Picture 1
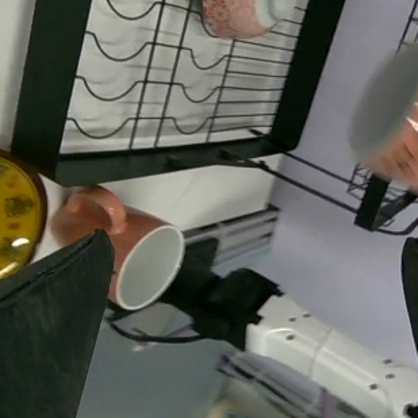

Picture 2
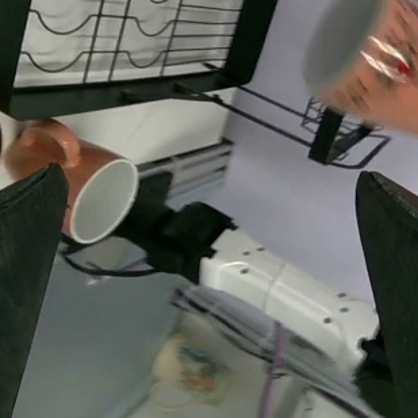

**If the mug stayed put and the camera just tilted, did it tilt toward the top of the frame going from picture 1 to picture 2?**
no

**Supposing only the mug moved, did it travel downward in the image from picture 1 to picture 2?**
no

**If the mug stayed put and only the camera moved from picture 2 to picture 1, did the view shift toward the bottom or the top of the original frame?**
the top

